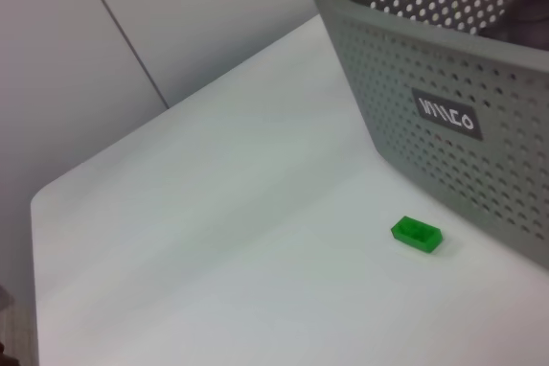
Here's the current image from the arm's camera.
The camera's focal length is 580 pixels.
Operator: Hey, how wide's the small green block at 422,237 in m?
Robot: 0.017 m
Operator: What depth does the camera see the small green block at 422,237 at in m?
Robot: 0.387 m
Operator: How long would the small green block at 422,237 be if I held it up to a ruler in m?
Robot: 0.032 m
